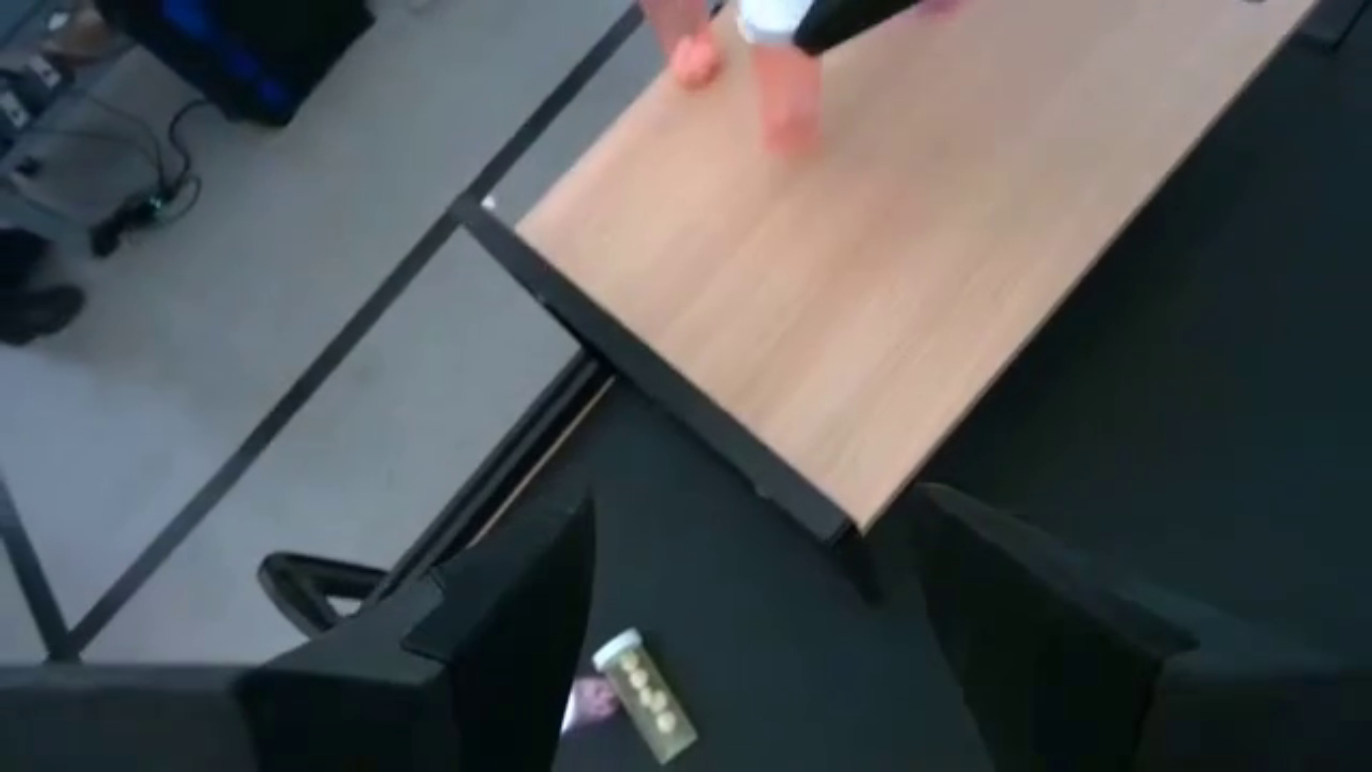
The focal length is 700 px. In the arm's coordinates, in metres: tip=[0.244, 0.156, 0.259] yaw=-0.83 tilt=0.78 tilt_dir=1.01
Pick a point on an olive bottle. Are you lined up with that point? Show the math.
Olive bottle: pixel (644, 691)
Where the gripper would land, going straight down: (851, 631)
Offset right in the picture ≈ -0.106 m
Offset up in the picture ≈ -0.028 m
Picture right, in the arm's axes = (cos(yaw), sin(yaw)) = (cos(-0.83), sin(-0.83)) = (0.675, -0.738)
Picture up, in the arm's axes = (-sin(yaw), cos(yaw)) = (0.738, 0.675)
Move = offset right × picture right + offset up × picture up = -0.106 × (0.675, -0.738) + (-0.028) × (0.738, 0.675) = (-0.092, 0.059) m
Goal = tip + move = (0.244, 0.156) + (-0.092, 0.059) = (0.152, 0.215) m
Length of the move = √((-0.092)² + 0.059²) = 0.109 m
Lined up (within 0.02 m)? 0.109 ≥ 0.02, so no
